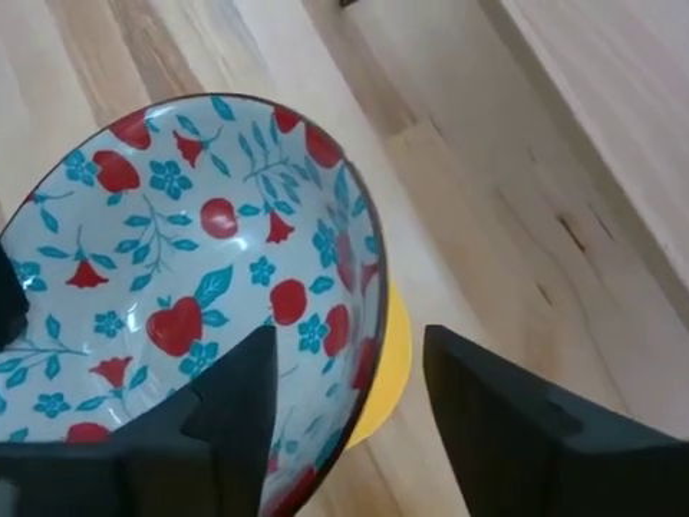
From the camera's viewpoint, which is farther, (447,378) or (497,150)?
(497,150)

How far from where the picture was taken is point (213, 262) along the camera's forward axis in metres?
0.163

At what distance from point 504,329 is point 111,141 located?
0.812 ft

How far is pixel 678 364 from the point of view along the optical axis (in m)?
0.297

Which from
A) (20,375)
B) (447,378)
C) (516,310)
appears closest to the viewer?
(447,378)

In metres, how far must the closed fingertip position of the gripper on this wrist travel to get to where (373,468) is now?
0.207

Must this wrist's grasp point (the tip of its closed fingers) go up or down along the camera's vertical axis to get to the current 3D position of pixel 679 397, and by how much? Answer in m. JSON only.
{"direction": "down", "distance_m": 0.064}

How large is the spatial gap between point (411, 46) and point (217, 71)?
140 millimetres

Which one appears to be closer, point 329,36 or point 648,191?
point 648,191

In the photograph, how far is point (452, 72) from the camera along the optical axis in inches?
13.08

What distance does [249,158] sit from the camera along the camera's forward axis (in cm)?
15.2

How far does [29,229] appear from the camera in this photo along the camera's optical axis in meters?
0.142

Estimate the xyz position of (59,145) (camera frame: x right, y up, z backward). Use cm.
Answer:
(-20.9, 8.2, -32.4)

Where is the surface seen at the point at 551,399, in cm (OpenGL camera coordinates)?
(3.1, -2.1, -7.1)

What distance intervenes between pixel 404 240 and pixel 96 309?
0.203 meters

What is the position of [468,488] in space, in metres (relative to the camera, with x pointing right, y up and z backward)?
(0.022, -0.042, -0.085)

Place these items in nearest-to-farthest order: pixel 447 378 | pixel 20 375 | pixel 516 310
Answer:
pixel 447 378 < pixel 20 375 < pixel 516 310

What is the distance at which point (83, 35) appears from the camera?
341mm

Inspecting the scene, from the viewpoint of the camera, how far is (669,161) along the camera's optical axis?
0.543 feet

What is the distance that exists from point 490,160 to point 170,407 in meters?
0.296

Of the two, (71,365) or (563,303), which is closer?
(71,365)

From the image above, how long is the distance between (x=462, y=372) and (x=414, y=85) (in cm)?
28.5

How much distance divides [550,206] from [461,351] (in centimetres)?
25.5

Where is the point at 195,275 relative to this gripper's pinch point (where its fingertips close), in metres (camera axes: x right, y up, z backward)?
(-0.055, 0.013, -0.053)

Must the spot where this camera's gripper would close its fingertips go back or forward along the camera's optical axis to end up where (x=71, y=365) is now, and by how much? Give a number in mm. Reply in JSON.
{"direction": "forward", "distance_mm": 32}

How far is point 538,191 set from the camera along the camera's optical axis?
31.6 centimetres

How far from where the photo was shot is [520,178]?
31.8 cm
